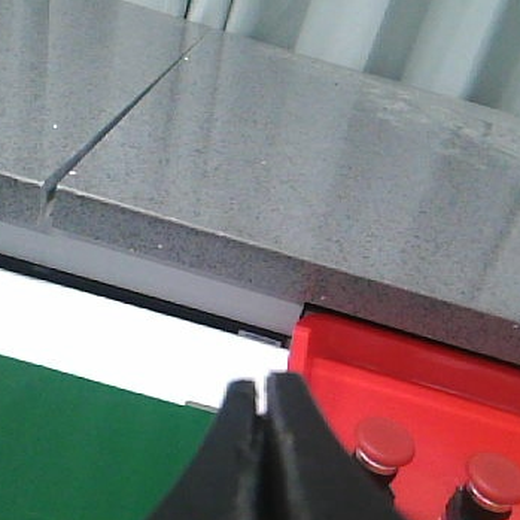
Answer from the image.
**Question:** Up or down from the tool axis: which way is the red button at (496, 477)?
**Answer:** Down.

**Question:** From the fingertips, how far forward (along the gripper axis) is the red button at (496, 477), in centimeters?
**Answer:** 25.7 centimeters.

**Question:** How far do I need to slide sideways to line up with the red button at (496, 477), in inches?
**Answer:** Right 5.3 inches.

